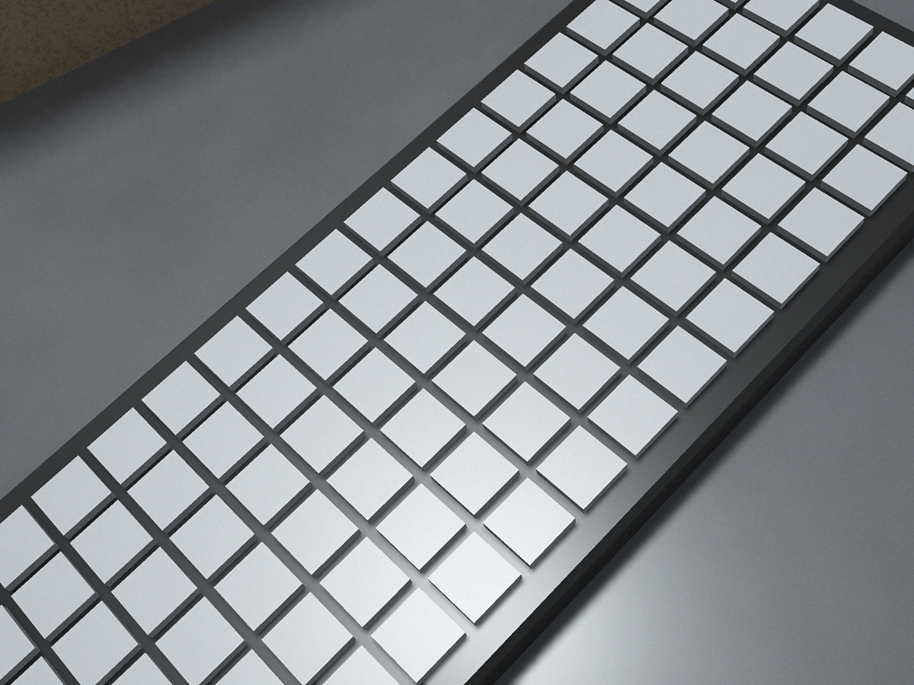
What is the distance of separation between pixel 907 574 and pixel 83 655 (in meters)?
0.201

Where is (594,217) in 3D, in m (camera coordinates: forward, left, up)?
(0.324, -0.039, 0.035)

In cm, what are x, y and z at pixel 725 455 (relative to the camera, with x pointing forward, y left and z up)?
(29.9, -7.0, -2.9)

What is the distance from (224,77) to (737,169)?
17.8 centimetres

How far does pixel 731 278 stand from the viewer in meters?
0.308

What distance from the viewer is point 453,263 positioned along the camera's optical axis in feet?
1.055

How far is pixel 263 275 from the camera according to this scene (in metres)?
0.333

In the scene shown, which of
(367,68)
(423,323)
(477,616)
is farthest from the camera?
(367,68)

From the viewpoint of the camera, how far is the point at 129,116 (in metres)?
0.391

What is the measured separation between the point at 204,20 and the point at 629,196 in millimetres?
179

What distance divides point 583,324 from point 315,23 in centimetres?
16.4

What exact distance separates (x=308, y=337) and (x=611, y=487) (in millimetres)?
93

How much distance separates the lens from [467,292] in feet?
1.035

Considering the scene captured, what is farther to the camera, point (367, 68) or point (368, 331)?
point (367, 68)

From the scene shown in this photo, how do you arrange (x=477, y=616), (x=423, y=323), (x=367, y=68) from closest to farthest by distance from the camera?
(x=477, y=616)
(x=423, y=323)
(x=367, y=68)

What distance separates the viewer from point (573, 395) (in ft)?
0.968

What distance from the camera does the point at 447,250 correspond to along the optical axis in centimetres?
32.3

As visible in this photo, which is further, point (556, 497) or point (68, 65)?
point (68, 65)

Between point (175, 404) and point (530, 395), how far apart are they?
0.097 meters

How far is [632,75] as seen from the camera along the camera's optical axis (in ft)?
1.140

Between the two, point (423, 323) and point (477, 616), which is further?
point (423, 323)

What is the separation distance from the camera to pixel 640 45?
349 millimetres

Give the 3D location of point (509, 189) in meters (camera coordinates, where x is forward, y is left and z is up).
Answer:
(0.330, -0.015, 0.044)
